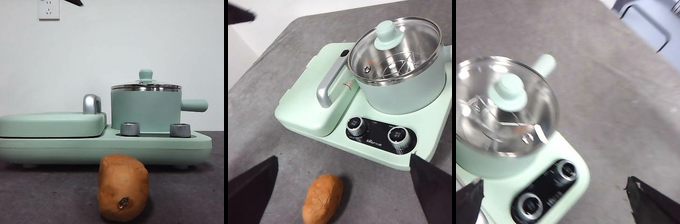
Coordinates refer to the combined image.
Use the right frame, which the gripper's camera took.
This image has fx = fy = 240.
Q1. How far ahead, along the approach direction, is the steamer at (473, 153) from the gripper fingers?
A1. Close to 16.0 centimetres.

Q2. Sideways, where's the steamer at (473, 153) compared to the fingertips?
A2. It's 10.2 centimetres to the left.

